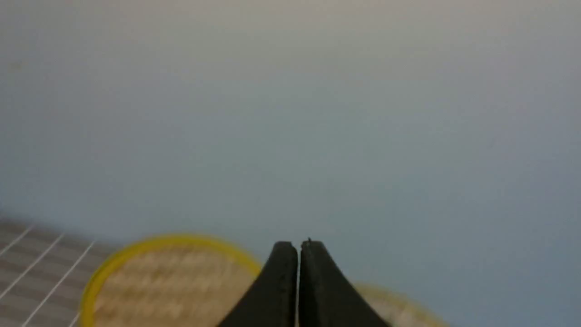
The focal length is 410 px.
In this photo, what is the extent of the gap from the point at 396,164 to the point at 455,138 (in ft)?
0.244

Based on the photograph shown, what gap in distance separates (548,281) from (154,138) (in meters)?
0.565

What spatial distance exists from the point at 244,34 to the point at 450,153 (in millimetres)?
279

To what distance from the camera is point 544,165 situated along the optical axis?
49.8 centimetres

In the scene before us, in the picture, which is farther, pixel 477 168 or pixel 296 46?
pixel 477 168

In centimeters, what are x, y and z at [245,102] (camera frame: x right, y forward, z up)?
(-5.5, 47.7, 7.7)

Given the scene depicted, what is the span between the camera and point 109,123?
48.9 cm

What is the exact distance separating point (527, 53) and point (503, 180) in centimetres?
15.2

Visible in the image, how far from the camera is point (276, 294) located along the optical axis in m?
0.085

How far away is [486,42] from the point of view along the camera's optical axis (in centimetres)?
44.5

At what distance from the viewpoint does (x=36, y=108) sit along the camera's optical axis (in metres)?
0.482

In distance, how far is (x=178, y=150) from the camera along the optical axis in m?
0.501

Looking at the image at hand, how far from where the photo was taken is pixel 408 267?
570 millimetres

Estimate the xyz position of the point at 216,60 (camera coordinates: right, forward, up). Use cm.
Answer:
(-8.4, 45.8, 12.1)

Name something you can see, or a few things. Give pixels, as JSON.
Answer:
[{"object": "lid", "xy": [172, 281]}]

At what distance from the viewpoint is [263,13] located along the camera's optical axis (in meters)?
0.439
